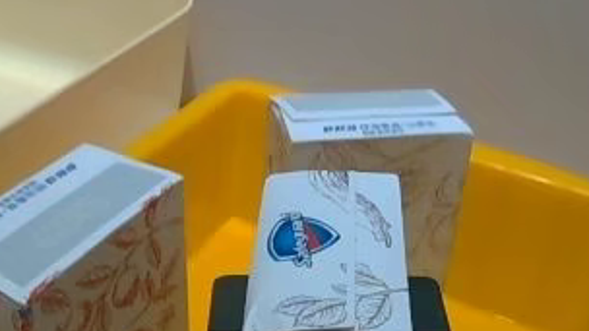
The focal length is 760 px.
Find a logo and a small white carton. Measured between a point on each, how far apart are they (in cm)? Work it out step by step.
Logo: at (297, 237), depth ~ 16.6 cm
Small white carton: at (326, 324), depth ~ 15.0 cm
Offset across the image ~ 1.6 cm
Depth offset = 16.6 - 15.0 = 1.6 cm
Distance = sqrt(offset across the image**2 + depth offset**2) = sqrt(1.6**2 + 1.6**2) = 2.3 cm
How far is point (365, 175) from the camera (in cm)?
18.0
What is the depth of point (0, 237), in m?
0.178
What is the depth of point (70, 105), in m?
0.309
